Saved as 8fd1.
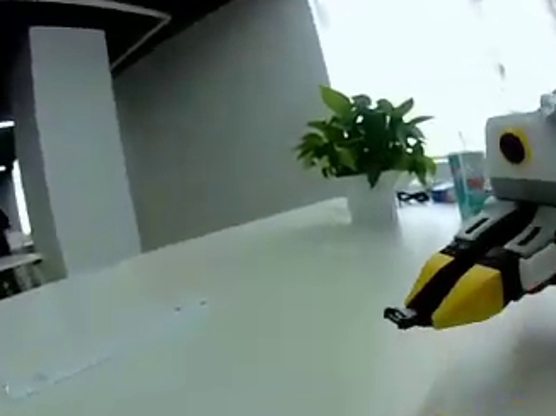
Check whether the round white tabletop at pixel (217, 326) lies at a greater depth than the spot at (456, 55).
No.
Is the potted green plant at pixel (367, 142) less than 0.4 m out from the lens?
No.
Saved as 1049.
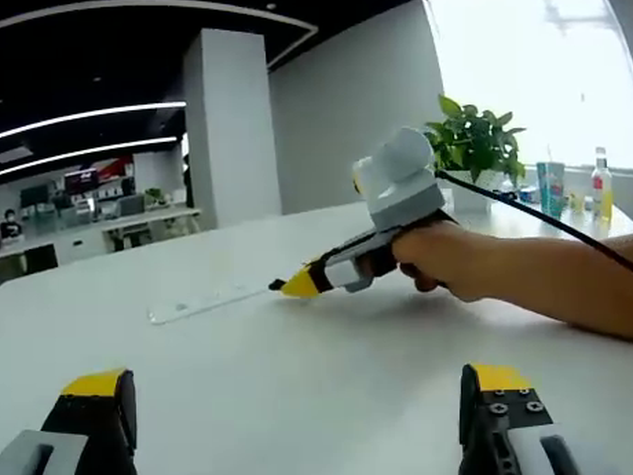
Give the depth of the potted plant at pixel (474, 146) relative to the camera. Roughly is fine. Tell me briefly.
Somewhere near 0.7 m.
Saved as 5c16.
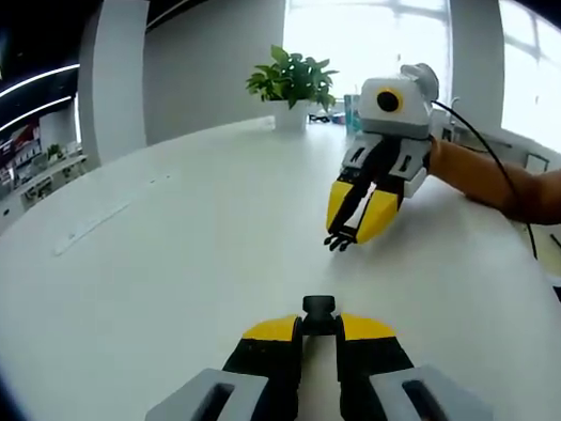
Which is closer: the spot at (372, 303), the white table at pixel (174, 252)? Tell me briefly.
The spot at (372, 303) is nearer the lens.
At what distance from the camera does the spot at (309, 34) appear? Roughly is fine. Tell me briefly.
Its depth is about 1.9 m.
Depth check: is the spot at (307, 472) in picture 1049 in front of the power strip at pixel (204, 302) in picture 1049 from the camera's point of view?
Yes.
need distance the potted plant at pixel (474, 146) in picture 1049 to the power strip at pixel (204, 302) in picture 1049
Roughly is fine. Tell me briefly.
Around 0.8 m.
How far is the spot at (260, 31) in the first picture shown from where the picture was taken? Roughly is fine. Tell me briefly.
It's 2.7 m away.
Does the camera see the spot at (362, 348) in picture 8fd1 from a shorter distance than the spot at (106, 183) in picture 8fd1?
Yes.
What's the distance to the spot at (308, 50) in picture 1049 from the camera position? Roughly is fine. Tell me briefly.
3.2 m, roughly.
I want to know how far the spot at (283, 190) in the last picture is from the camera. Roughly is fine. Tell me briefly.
0.3 m.
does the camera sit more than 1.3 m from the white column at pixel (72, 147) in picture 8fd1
Yes.
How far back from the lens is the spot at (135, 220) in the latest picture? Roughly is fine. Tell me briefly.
Approximately 0.3 m.
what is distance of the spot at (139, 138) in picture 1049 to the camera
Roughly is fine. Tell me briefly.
4.4 m or so.
